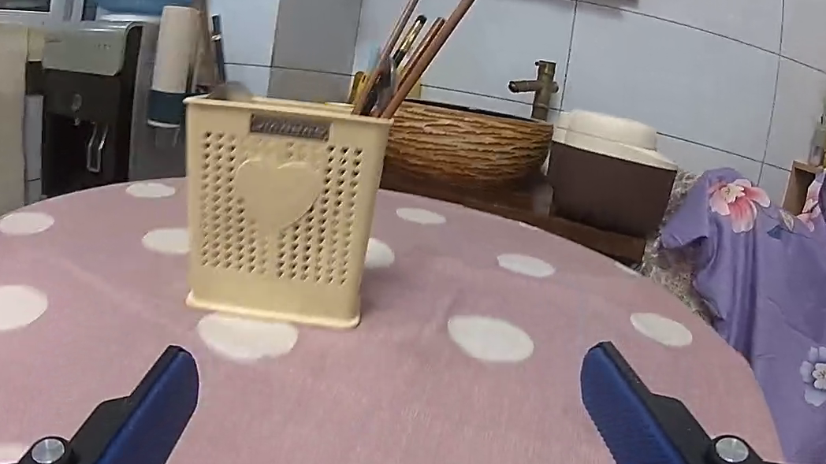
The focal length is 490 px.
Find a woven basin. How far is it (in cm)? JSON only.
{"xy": [433, 141], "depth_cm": 87.7}
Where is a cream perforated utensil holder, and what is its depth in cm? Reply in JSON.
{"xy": [280, 176], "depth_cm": 31.6}
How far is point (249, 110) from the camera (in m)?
0.302
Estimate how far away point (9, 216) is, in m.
0.428
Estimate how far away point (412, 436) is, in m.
0.247
